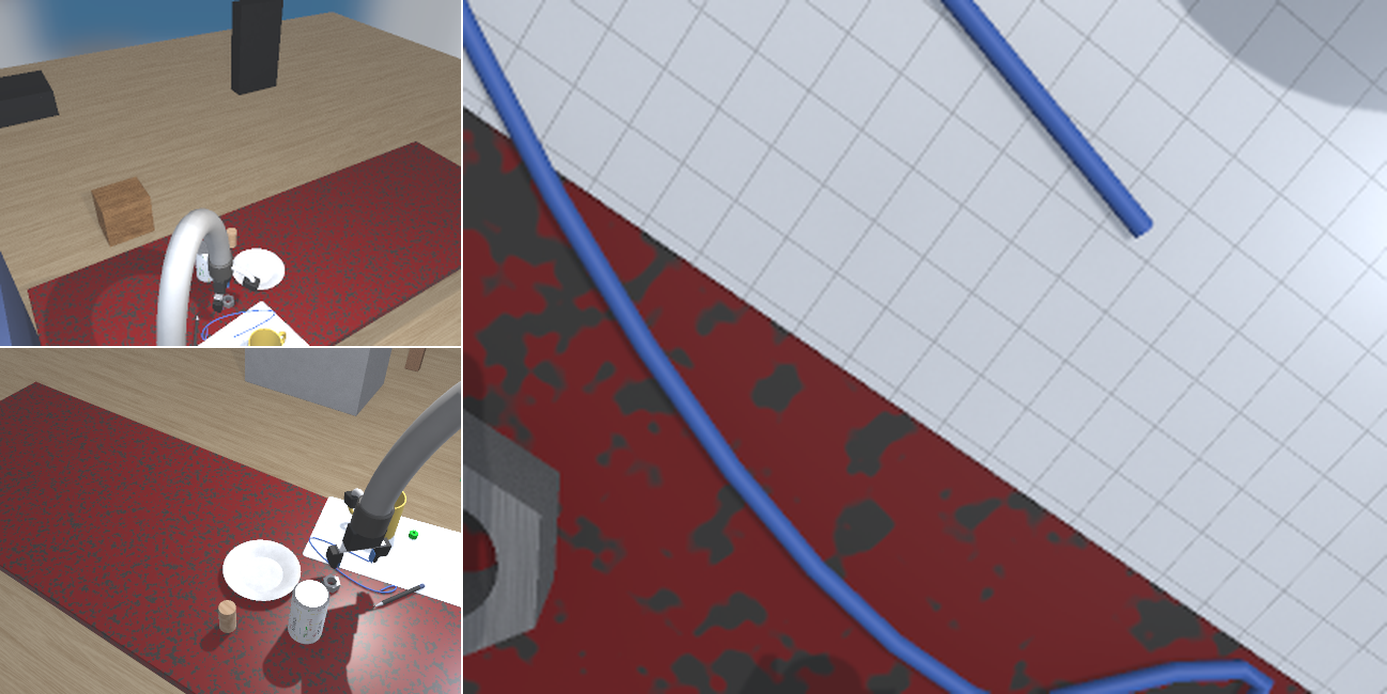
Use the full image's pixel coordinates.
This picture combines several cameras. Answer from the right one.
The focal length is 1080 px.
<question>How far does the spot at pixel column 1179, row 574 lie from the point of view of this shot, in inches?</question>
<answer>7.2 inches</answer>
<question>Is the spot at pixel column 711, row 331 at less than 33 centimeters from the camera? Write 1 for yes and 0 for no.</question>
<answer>1</answer>
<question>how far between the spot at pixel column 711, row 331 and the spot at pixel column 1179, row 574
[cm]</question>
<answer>8.5 centimeters</answer>
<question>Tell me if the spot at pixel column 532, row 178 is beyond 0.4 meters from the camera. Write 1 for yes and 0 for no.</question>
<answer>0</answer>
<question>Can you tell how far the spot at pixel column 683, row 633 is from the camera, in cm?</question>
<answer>17.4 centimeters</answer>
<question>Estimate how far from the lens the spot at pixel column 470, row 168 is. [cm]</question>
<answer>15.1 centimeters</answer>
